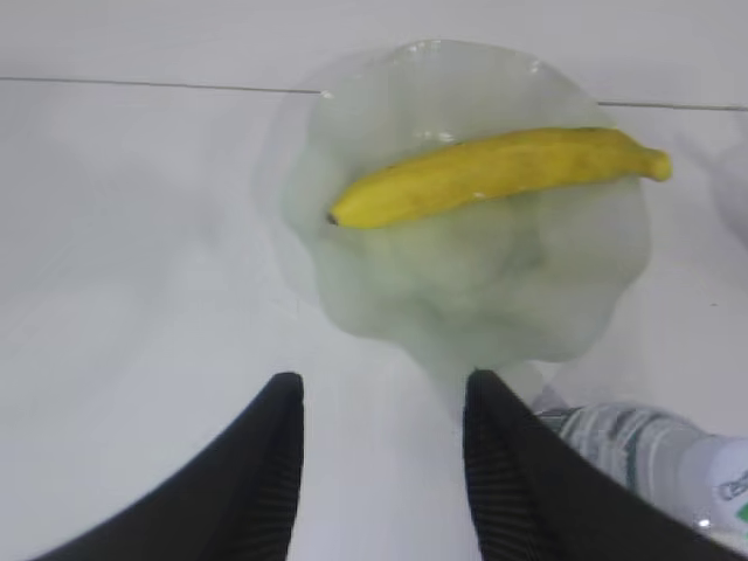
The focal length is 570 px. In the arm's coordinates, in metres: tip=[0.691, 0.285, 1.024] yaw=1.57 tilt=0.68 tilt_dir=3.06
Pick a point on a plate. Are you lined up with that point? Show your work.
Plate: pixel (468, 293)
Where the gripper would land if lowered straight down: (350, 435)
Offset right in the picture ≈ 0.075 m
Offset up in the picture ≈ 0.090 m
Picture right, in the arm's axes = (cos(yaw), sin(yaw)) = (cos(1.57), sin(1.57)) = (0.001, 1.000)
Picture up, in the arm's axes = (-sin(yaw), cos(yaw)) = (-1.000, 0.001)
Move = offset right × picture right + offset up × picture up = 0.075 × (0.001, 1.000) + 0.090 × (-1.000, 0.001) = (-0.090, 0.075) m
New position = tip + move = (0.691, 0.285) + (-0.090, 0.075) = (0.601, 0.360) m
Length of the move = √((-0.090)² + 0.075²) = 0.117 m
Lined up (within 0.02 m)? 0.117 ≥ 0.02, so no
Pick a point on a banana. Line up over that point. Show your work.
Banana: pixel (491, 175)
Where the gripper would land if lowered straight down: (350, 435)
Offset right in the picture ≈ 0.084 m
Offset up in the picture ≈ 0.159 m
Picture right, in the arm's axes = (cos(yaw), sin(yaw)) = (cos(1.57), sin(1.57)) = (0.001, 1.000)
Picture up, in the arm's axes = (-sin(yaw), cos(yaw)) = (-1.000, 0.001)
Move = offset right × picture right + offset up × picture up = 0.084 × (0.001, 1.000) + 0.159 × (-1.000, 0.001) = (-0.159, 0.084) m
New position = tip + move = (0.691, 0.285) + (-0.159, 0.084) = (0.532, 0.369) m
Length of the move = √((-0.159)² + 0.084²) = 0.180 m
Already lined up (within 0.02 m)? 0.180 ≥ 0.02, so no
